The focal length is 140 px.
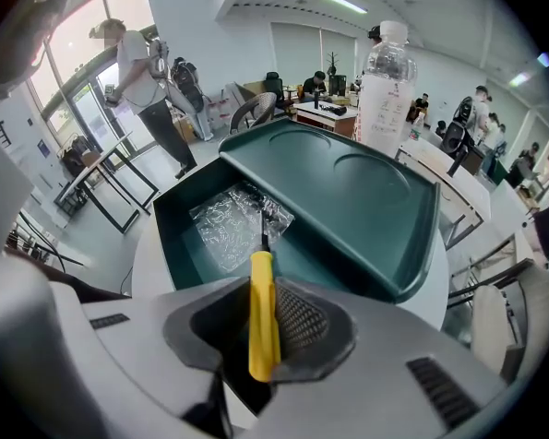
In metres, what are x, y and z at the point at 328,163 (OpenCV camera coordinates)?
(0.059, -0.059, 0.138)

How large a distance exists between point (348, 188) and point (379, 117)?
9.9 centimetres

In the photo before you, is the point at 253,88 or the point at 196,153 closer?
the point at 196,153

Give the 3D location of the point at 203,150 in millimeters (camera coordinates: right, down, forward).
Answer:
(-1158, -1117, 1945)

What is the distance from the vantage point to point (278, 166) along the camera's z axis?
142 millimetres

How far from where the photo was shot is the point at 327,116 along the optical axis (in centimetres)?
100.5

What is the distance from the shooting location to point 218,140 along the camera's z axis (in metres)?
2.107

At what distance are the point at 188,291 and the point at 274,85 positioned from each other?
4191 millimetres

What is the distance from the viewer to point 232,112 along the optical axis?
238.9 centimetres

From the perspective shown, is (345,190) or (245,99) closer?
(345,190)

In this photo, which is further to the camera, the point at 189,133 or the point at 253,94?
the point at 189,133

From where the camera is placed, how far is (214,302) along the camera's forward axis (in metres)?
0.066

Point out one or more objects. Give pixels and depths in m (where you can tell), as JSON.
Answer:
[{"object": "screwdriver", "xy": [261, 301], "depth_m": 0.089}, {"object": "crinkled clear plastic bag", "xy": [223, 221]}, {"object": "open drawer", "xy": [181, 244]}]

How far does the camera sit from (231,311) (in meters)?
0.077

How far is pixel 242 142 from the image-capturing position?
0.590ft

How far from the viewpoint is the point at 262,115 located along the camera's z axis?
0.744m

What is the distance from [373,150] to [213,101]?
3.291 metres

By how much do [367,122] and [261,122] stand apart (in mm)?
846
